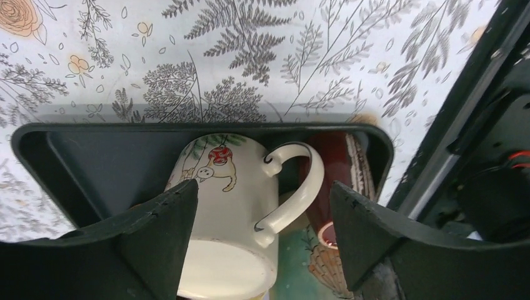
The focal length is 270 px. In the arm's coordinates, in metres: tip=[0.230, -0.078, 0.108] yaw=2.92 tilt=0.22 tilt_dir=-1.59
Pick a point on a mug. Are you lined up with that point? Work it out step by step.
Mug: at (230, 260)
Spot straight below the gripper: (268, 102)
Gap right in the picture ~ -0.022 m
Gap up in the picture ~ -0.067 m
Picture right, in the arm's axes = (cos(yaw), sin(yaw)) = (cos(2.92), sin(2.92)) = (-0.976, 0.220)
Picture up, in the arm's axes = (-sin(yaw), cos(yaw)) = (-0.220, -0.976)
Move = gap right * picture right + gap up * picture up = -0.022 * (-0.976, 0.220) + (-0.067) * (-0.220, -0.976) = (0.036, 0.061) m
New position = tip + move = (0.230, -0.078) + (0.036, 0.061) = (0.266, -0.017) m
Length of the move = sqrt(0.036**2 + 0.061**2) = 0.071 m
Lined up (within 0.02 m)? 0.071 >= 0.02, so no
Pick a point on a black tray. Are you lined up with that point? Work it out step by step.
Black tray: at (100, 165)
Spot straight below the gripper: (268, 102)
Gap right in the picture ~ -0.176 m
Gap up in the picture ~ -0.079 m
Picture right, in the arm's axes = (cos(yaw), sin(yaw)) = (cos(2.92), sin(2.92)) = (-0.976, 0.220)
Picture up, in the arm's axes = (-sin(yaw), cos(yaw)) = (-0.220, -0.976)
Move = gap right * picture right + gap up * picture up = -0.176 * (-0.976, 0.220) + (-0.079) * (-0.220, -0.976) = (0.189, 0.038) m
New position = tip + move = (0.230, -0.078) + (0.189, 0.038) = (0.419, -0.040) m
Length of the move = sqrt(0.189**2 + 0.038**2) = 0.193 m
Lined up (within 0.02 m)? 0.193 >= 0.02, so no
